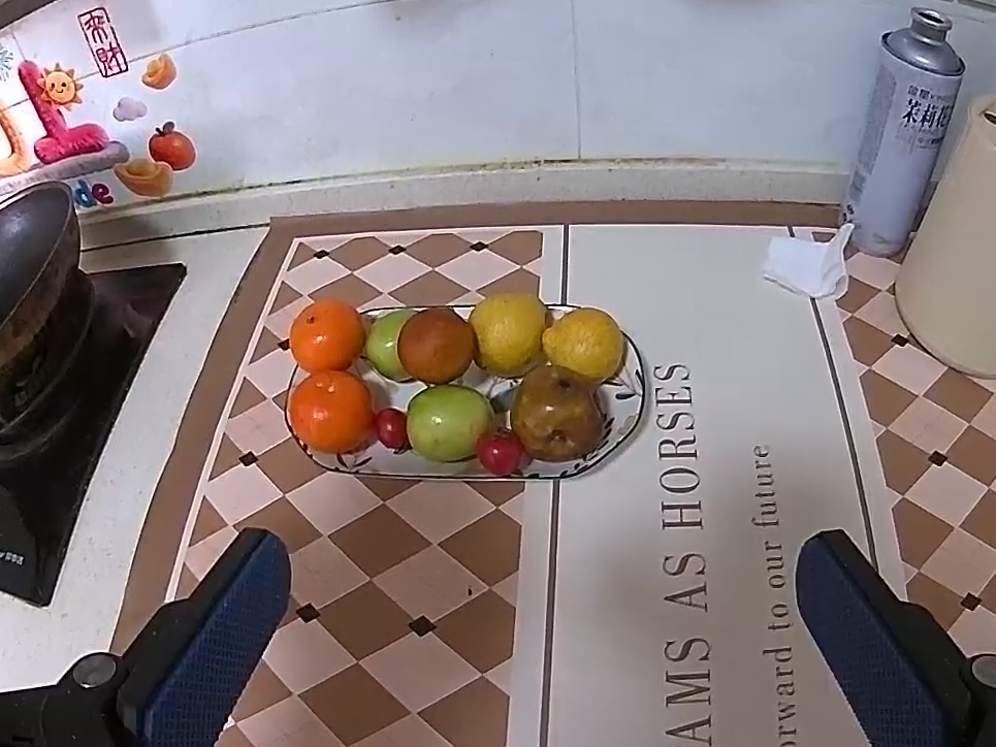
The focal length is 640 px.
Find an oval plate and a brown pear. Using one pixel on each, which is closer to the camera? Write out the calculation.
Oval plate: at (622, 396), depth: about 47.0 cm
Brown pear: at (553, 406), depth: about 40.8 cm
Comparison: 40.8 < 47.0
Closer: brown pear
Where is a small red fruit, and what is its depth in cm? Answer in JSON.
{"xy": [502, 453], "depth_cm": 41.6}
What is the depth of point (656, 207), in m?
0.631
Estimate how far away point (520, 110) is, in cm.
57.3
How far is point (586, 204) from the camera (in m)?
0.638
